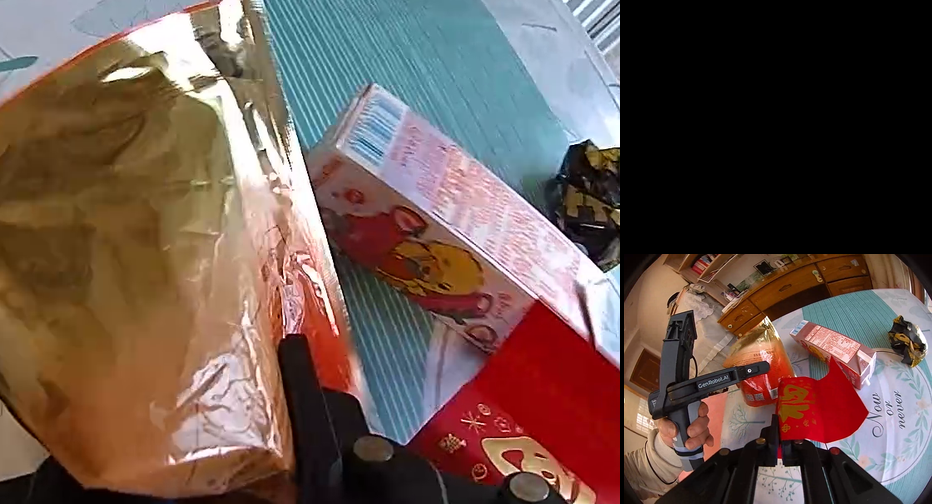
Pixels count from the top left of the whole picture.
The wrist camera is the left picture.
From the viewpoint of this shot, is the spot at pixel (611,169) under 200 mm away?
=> No
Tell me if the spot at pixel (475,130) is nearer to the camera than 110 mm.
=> No
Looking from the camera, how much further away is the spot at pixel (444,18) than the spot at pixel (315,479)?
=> 231 mm
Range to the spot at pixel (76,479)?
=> 58 mm
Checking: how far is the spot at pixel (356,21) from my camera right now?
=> 264 mm
